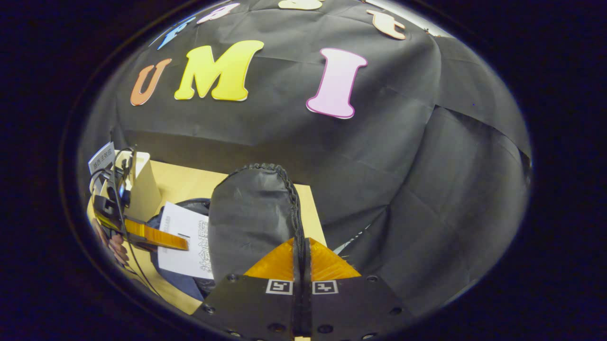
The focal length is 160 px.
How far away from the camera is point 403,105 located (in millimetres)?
449

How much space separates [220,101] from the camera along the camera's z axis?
0.451 metres

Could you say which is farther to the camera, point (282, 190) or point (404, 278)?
point (404, 278)

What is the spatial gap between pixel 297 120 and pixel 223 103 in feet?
0.955

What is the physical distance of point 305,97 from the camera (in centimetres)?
45.2

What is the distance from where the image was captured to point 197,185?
0.560 meters

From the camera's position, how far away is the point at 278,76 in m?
0.404

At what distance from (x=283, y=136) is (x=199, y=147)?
37.4cm

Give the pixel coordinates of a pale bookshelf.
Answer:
(142, 184)

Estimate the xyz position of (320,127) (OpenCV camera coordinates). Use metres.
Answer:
(0.074, -0.236, 0.527)

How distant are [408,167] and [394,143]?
164mm

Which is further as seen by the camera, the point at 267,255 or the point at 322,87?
the point at 322,87

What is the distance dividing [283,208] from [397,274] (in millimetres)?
788

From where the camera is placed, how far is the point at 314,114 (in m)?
0.491

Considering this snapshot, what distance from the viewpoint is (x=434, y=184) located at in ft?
1.533

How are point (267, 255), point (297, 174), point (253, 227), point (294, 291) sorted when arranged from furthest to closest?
1. point (297, 174)
2. point (253, 227)
3. point (267, 255)
4. point (294, 291)

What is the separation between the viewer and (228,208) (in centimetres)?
16.5

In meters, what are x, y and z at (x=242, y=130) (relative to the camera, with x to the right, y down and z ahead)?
(-0.217, -0.235, 0.524)
